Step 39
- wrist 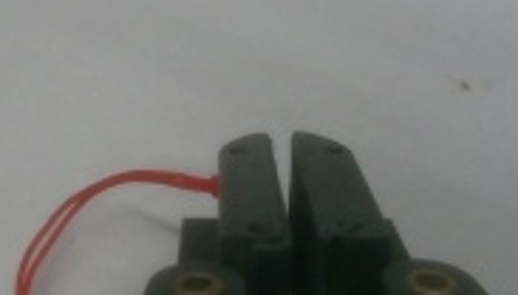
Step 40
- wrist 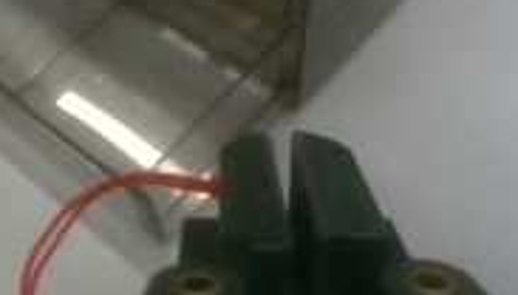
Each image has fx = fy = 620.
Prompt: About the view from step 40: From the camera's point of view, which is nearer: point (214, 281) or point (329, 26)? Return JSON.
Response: {"result": "point (214, 281)"}

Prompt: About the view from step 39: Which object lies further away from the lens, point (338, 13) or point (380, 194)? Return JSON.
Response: {"result": "point (338, 13)"}

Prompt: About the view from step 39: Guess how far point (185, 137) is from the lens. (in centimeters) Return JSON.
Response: {"result_cm": 14.2}

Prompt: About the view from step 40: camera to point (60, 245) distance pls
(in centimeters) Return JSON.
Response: {"result_cm": 18.3}

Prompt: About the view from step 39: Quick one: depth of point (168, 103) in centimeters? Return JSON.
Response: {"result_cm": 14.6}

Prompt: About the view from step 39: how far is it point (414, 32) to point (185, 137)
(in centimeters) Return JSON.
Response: {"result_cm": 6.1}

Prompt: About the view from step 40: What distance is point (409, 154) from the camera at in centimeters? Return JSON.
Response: {"result_cm": 20.0}

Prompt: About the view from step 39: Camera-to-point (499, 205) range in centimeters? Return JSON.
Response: {"result_cm": 13.2}

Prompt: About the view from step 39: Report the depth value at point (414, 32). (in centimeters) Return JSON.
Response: {"result_cm": 15.2}

